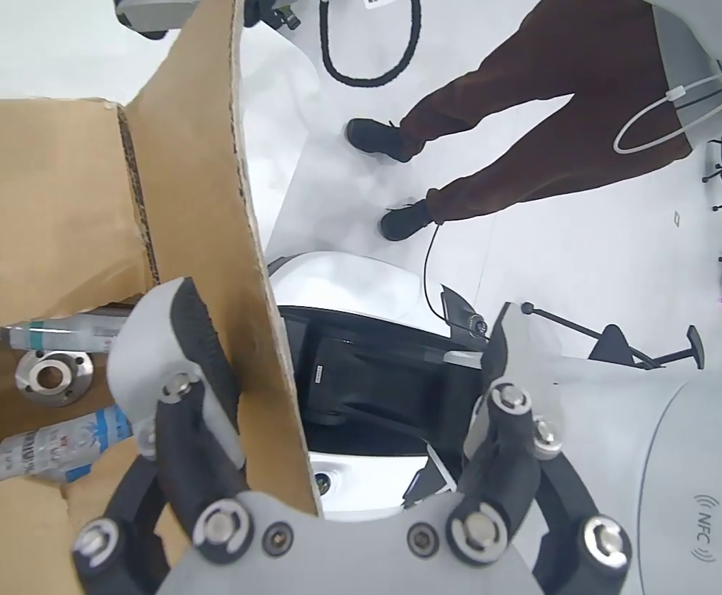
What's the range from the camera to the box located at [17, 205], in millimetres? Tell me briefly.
Looks like 176 millimetres.
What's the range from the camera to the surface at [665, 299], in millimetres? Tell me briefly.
Looks like 2431 millimetres.
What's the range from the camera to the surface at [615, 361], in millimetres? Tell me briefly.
Looks like 1215 millimetres.
